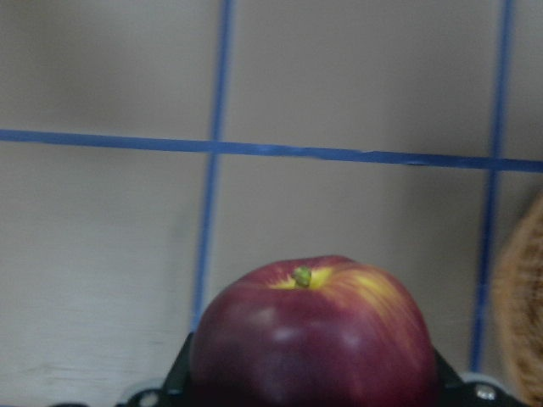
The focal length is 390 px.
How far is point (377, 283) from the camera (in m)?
0.166
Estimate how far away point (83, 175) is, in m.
0.334
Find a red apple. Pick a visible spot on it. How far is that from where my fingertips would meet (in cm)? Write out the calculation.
Where the fingertips would meet: at (302, 345), depth: about 16.0 cm
Red apple: at (340, 338), depth: about 12.2 cm
Ahead = object depth - fingertip depth = 12.2 - 16.0 = -3.8 cm
Right of the fingertips: about 0.9 cm
Down from the fingertips: about -1.6 cm
Total distance = sqrt(ahead^2 + right^2 + down^2) = sqrt((-3.8)^2 + 0.9^2 + (-1.6)^2) = 4.2 cm
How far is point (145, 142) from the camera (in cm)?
33.5
